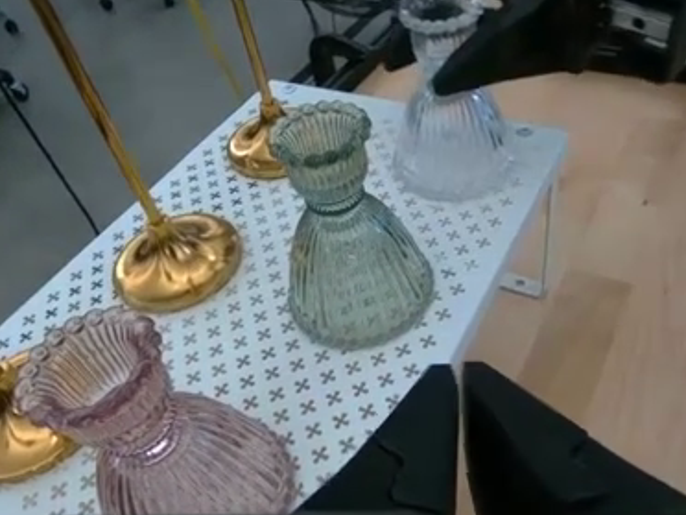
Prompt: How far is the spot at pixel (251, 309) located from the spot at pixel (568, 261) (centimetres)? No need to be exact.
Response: 27

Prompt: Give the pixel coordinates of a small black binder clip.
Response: Not in view.

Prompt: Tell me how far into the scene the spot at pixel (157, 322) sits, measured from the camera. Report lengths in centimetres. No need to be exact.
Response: 29

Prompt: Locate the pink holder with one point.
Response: (152, 431)

